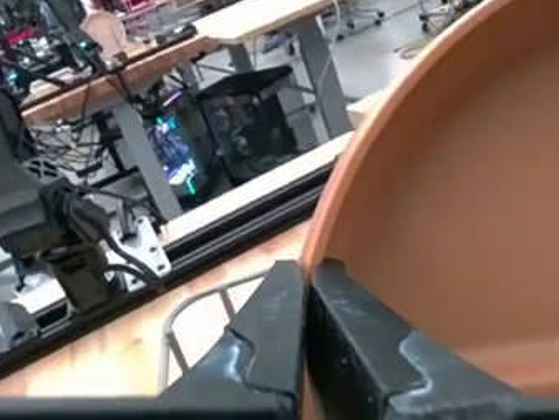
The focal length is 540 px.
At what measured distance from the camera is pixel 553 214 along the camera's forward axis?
0.12 metres

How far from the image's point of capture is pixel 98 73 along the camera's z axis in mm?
1997

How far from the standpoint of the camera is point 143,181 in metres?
2.39

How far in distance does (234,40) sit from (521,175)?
1.91 meters

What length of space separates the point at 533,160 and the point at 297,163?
0.67 m

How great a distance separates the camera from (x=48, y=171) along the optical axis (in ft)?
1.72

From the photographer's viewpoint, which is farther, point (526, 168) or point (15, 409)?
point (526, 168)

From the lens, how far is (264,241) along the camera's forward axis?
0.60m

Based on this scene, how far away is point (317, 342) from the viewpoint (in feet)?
0.29

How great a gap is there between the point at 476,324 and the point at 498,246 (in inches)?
0.72

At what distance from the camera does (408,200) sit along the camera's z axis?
0.393 ft

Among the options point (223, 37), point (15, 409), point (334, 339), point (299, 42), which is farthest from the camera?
point (299, 42)

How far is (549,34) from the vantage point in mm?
117

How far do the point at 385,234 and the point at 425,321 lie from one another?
0.02 m

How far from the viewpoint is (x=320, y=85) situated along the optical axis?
262.9cm

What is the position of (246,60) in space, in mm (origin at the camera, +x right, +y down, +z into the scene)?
(-177, -784, 2814)

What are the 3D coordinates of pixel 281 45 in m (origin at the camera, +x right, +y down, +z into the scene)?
(0.005, -0.848, 2.773)

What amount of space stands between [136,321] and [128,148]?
1802mm

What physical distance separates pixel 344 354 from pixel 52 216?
1.568ft

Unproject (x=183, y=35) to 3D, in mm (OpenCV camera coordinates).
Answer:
(-397, -716, 2183)

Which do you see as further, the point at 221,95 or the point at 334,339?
the point at 221,95

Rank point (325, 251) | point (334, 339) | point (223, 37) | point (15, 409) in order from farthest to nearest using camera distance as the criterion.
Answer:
point (223, 37)
point (325, 251)
point (334, 339)
point (15, 409)
